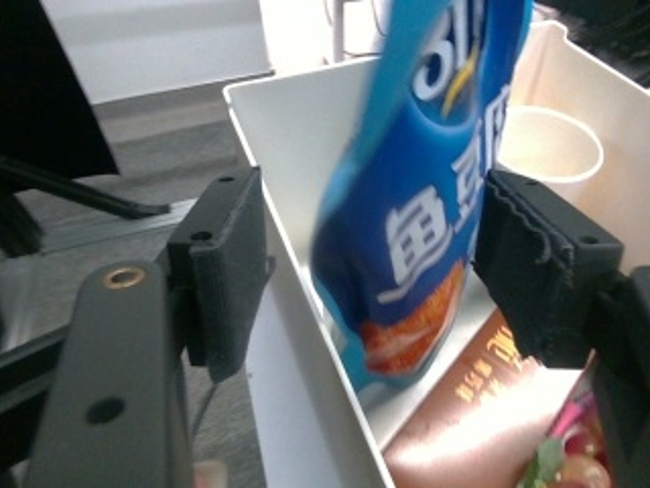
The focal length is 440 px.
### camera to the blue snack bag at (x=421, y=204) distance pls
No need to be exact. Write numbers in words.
one hundred forty-eight millimetres

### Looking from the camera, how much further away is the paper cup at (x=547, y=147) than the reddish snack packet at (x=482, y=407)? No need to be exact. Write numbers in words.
seventy-six millimetres

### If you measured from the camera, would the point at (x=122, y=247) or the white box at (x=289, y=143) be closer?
the white box at (x=289, y=143)

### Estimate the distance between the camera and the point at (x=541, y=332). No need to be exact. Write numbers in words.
eighty-eight millimetres

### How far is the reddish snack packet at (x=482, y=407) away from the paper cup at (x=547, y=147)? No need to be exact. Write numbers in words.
one hundred seventy-nine millimetres

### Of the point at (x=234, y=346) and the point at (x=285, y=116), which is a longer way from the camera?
the point at (x=285, y=116)

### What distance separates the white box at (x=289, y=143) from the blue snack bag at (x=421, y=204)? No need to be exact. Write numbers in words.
one hundred thirty-four millimetres

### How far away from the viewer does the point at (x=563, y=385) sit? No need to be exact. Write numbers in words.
two hundred eighteen millimetres

